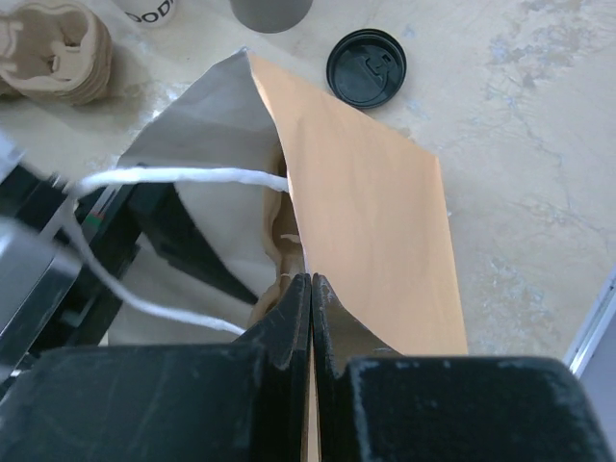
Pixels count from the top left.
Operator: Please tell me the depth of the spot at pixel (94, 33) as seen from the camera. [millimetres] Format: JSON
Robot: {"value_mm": 400}
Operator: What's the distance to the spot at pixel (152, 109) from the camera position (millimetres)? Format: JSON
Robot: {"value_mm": 461}
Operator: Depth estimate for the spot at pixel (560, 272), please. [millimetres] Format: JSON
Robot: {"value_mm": 426}
